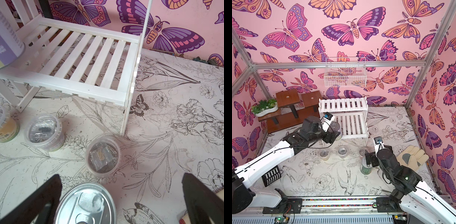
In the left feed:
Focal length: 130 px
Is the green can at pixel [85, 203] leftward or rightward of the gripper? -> I'm going with left.
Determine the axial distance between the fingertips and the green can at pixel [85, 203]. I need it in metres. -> Around 0.027 m to go.
